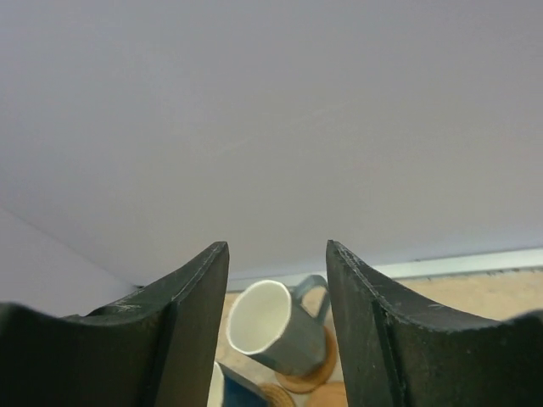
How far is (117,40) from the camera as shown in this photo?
29.3cm

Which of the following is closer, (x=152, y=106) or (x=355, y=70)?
(x=355, y=70)

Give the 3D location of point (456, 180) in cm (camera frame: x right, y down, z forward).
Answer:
(17.7, -2.8, 32.9)

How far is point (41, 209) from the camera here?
0.594 m

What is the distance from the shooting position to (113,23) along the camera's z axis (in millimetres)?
282

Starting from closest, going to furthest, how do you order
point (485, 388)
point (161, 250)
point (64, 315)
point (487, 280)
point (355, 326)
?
1. point (485, 388)
2. point (355, 326)
3. point (487, 280)
4. point (161, 250)
5. point (64, 315)

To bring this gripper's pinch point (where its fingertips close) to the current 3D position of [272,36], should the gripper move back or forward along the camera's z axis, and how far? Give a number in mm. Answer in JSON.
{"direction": "forward", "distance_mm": 110}

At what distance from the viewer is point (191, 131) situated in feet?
1.178

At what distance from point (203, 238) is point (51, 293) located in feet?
1.222

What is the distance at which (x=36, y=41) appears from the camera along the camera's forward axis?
0.314 m

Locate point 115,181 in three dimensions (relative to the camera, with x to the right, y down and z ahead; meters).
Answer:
(-0.229, -0.039, 0.467)

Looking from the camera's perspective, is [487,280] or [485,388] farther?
[487,280]

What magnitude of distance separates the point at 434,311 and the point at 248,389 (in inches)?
13.49

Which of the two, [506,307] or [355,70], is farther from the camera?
[506,307]

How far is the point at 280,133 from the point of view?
0.334 metres

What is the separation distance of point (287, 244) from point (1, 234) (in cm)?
53.7

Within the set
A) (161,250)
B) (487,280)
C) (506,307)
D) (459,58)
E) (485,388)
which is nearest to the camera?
(485,388)

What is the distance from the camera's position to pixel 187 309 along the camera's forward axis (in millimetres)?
87

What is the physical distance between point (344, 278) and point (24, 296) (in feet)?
2.389

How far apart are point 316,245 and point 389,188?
0.153 meters

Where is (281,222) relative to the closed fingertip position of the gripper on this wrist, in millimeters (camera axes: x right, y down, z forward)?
(5, 1, 304)

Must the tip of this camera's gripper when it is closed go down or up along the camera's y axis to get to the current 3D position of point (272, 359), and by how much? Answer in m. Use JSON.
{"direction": "down", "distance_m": 0.136}

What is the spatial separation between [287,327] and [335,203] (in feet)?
0.505

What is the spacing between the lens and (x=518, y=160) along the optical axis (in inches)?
11.62

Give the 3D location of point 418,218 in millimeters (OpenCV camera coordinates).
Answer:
(162, 11, 384)

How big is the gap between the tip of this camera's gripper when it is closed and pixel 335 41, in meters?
0.183

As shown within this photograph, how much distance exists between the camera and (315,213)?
0.422 meters
